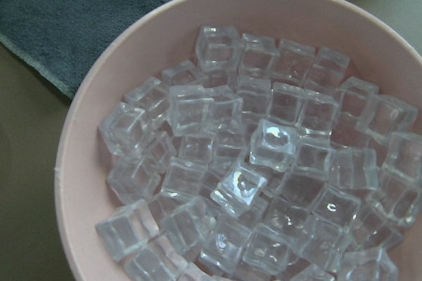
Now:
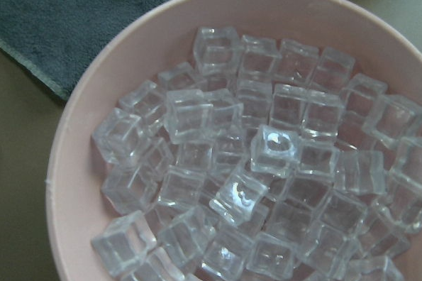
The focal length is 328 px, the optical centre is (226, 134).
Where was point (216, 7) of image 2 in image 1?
[216, 6]
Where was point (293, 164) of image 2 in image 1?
[290, 159]
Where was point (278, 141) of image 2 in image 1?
[277, 135]
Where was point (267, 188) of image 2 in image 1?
[265, 180]
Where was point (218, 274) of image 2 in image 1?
[217, 263]
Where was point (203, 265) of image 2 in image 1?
[202, 254]
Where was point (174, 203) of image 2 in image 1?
[176, 194]
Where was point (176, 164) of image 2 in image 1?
[179, 156]
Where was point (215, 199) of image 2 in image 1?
[216, 190]
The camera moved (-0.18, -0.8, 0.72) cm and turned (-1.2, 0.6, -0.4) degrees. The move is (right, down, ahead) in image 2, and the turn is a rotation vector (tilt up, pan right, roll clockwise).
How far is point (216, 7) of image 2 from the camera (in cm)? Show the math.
Match in image 1: (216, 6)
Lens distortion: small
Corrected for the turn = (216, 6) rotated by (1.2, -0.6, 0.4) degrees = (213, -2)
Disparity in y = -2 - 7 = -9 px, too small to triangulate
Depth by eye ≈ 18.5 cm
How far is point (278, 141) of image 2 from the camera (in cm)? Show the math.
Match in image 1: (277, 135)
Lens distortion: small
Corrected for the turn = (277, 135) rotated by (1.2, -0.6, 0.4) degrees = (274, 128)
Disparity in y = 128 - 141 = -13 px
Pixels from centre = 128 - 134 = -6 px
Depth = (focal length × move down - pixels from centre × move ahead) / disparity = (328 × (-0.8) - (-6) × 0.72) / (-13) = (-262.4 - (-4.32)) / (-13) = -258.08 / (-13) = 19.9 cm
